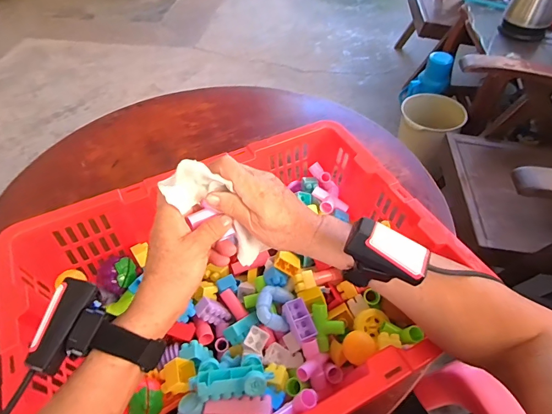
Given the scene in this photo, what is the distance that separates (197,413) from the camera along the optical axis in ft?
1.296

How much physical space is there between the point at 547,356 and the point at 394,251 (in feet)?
0.444

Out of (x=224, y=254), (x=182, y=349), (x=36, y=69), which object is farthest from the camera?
(x=36, y=69)

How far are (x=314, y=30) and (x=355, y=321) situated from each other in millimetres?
2075

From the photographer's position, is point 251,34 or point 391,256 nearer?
point 391,256

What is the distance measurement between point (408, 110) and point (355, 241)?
1.192m

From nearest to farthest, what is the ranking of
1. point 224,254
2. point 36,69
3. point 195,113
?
point 224,254 < point 195,113 < point 36,69

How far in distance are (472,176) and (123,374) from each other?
1.019 m

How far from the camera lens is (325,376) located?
1.453ft

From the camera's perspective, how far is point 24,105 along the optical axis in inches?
66.33

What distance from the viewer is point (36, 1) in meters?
2.247

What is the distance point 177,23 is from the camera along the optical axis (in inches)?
83.74

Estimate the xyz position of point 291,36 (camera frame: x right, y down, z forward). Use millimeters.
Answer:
(90, -962, 2140)

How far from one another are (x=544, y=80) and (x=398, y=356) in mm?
956

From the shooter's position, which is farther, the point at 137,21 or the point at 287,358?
the point at 137,21

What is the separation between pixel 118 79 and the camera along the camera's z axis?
183.7 centimetres

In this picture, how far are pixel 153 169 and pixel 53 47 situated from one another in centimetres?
174.8

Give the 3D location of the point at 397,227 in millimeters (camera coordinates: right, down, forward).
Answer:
(160, 27, 500)

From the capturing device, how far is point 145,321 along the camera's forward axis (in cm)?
30.5

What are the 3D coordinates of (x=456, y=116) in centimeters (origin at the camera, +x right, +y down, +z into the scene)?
(62.4, -31.3, 130.9)

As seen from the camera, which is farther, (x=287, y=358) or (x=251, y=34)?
(x=251, y=34)

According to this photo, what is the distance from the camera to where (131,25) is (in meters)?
2.141

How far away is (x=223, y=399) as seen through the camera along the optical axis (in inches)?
15.78
